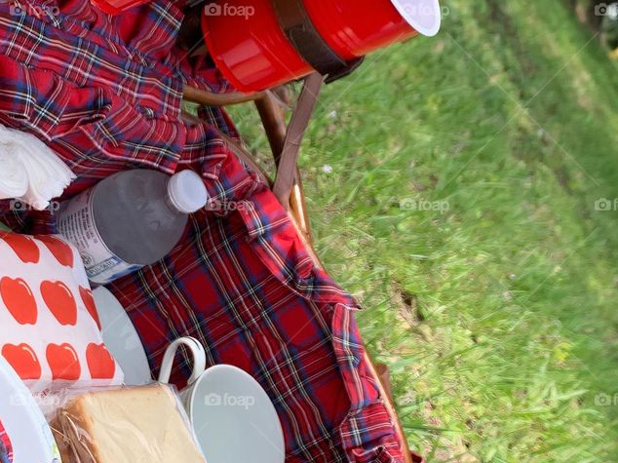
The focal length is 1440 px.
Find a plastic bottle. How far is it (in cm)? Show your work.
Location: (130, 219)
Edge pixels: (73, 245), (203, 184)
Apparent size = sqrt((203 - 73)^2 + (245 - 184)^2) = 144 px
True size ≈ 8.3 cm
Distance = focal length * true size / apparent size = 1440 * 8.3 / 144 = 83.0 cm
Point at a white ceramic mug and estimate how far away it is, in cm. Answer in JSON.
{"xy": [231, 423], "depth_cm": 81.2}
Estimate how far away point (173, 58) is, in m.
0.825
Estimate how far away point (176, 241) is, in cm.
85.6
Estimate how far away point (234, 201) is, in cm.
84.6
